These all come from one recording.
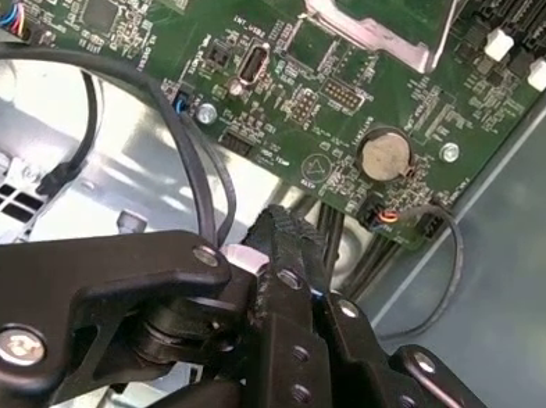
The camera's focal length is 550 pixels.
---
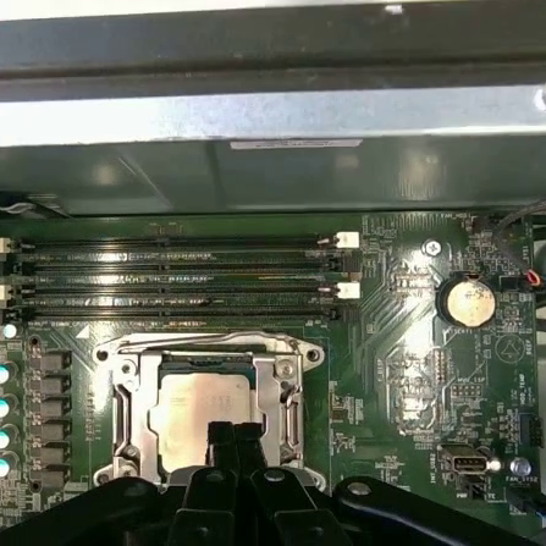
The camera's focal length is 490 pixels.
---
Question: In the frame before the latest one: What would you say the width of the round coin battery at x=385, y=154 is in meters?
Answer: 0.023 m

